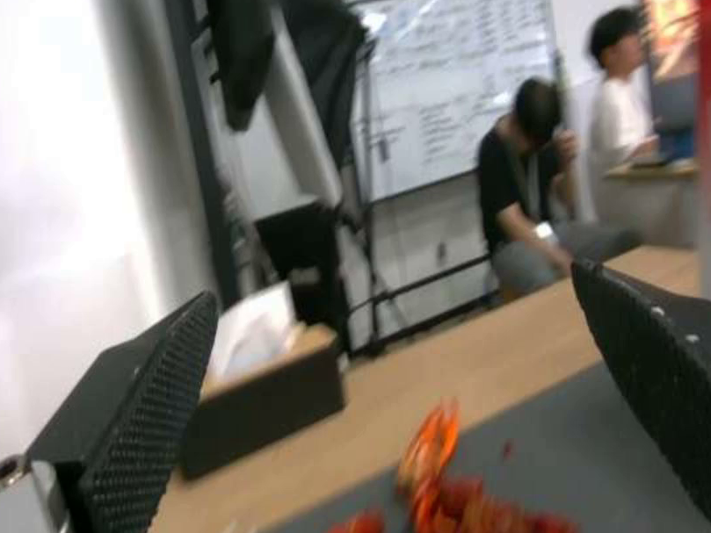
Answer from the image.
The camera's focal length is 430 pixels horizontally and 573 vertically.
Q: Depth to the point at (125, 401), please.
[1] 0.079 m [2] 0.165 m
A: [1] 0.079 m
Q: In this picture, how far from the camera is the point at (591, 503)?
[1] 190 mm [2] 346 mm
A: [2] 346 mm
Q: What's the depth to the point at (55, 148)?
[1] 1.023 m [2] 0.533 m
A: [2] 0.533 m
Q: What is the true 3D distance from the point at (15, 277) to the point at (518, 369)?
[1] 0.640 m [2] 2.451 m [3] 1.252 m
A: [1] 0.640 m
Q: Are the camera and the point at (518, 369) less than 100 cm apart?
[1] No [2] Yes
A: [2] Yes
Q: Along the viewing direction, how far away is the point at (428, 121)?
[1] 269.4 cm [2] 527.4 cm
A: [1] 269.4 cm
